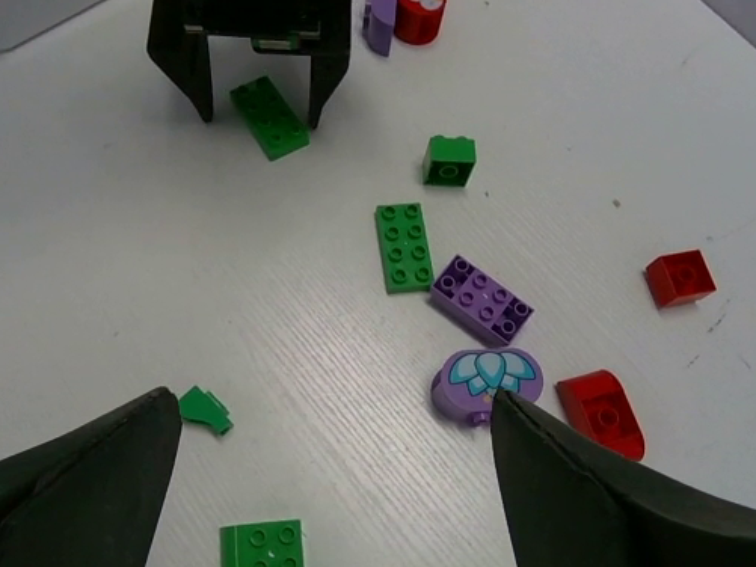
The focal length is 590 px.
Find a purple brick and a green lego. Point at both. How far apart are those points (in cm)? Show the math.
Purple brick: at (465, 291), depth: about 38.4 cm
Green lego: at (405, 246), depth: about 40.5 cm
Offset across the image: about 5.0 cm
Depth offset = 40.5 - 38.4 = 2.1 cm
Straight-line distance = sqrt(offset across the image^2 + depth offset^2) = sqrt(5.0^2 + 2.1^2) = 5.4 cm
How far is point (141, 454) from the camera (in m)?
0.12
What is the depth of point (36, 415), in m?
0.36
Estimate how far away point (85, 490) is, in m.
0.10
